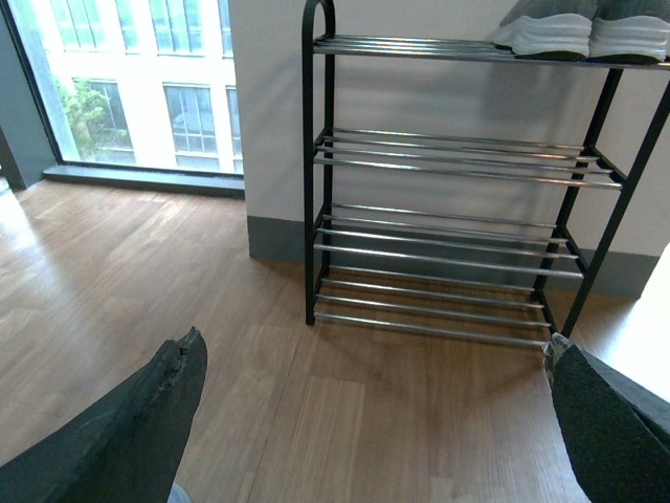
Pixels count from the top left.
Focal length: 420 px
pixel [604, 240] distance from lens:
638 millimetres
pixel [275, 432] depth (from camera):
663 millimetres
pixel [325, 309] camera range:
901 millimetres
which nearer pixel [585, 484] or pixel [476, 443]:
Pixel [585, 484]
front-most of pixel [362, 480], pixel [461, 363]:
Pixel [362, 480]
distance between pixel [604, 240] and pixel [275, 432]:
594 millimetres
